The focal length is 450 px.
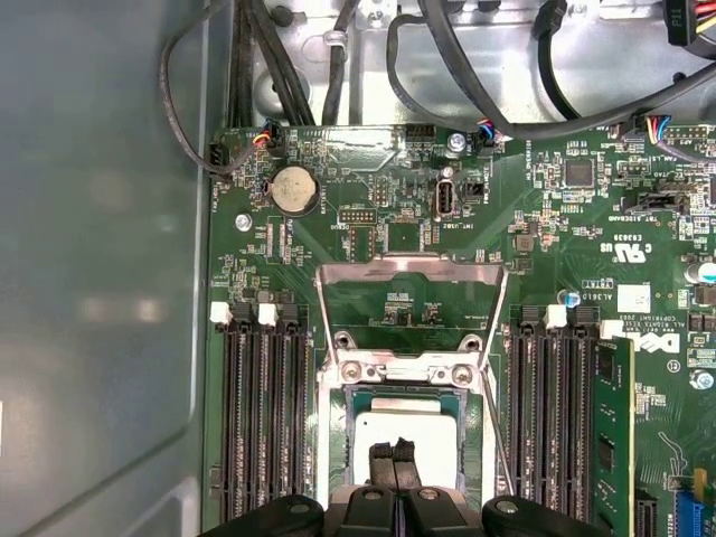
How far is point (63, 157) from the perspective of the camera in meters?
0.118

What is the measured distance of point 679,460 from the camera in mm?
180

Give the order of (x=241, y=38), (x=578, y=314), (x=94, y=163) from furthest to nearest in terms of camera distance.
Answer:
(x=241, y=38) > (x=578, y=314) > (x=94, y=163)

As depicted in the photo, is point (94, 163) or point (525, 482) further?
point (525, 482)

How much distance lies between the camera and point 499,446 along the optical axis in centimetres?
18.4

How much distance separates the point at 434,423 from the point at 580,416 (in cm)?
6.0

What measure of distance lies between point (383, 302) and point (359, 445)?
0.060 meters

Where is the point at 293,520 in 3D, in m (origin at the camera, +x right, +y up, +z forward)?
(-0.013, -0.050, 0.089)

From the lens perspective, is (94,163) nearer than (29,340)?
No

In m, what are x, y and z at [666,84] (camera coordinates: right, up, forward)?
(0.140, 0.086, 0.198)

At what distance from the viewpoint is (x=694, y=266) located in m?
0.177

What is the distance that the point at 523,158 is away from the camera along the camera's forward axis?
7.45 inches

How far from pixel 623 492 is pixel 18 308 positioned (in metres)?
0.194

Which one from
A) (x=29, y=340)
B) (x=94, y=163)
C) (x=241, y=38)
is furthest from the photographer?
(x=241, y=38)

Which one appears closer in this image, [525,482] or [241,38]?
[525,482]

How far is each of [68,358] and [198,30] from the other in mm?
145

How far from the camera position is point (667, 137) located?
184 millimetres

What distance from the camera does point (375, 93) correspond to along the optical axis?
21.1 cm

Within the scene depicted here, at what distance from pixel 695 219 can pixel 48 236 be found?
231mm

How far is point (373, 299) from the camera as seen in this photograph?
19.4 cm

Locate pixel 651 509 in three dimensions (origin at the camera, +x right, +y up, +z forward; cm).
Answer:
(11.5, -9.2, 17.1)

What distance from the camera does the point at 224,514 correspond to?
0.194 metres
